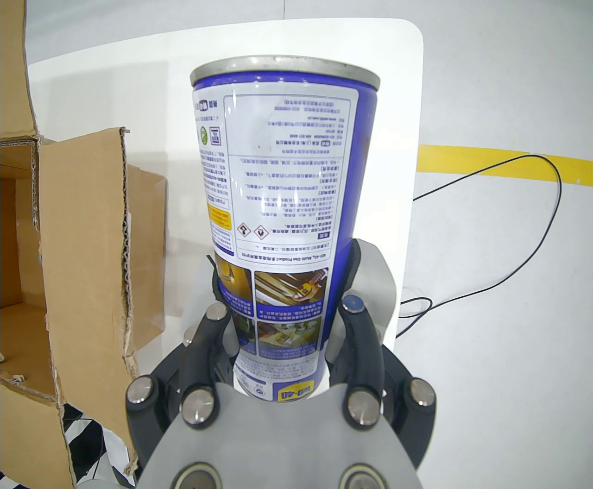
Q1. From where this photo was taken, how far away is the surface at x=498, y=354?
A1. The depth is 0.827 metres.

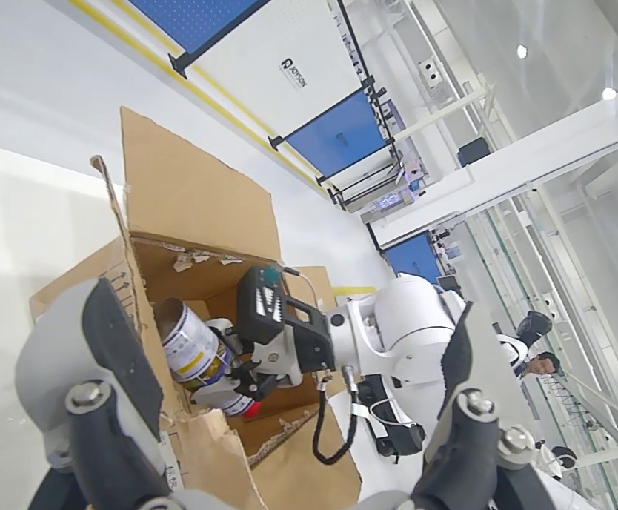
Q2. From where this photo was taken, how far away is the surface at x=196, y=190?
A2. The depth is 0.418 metres.

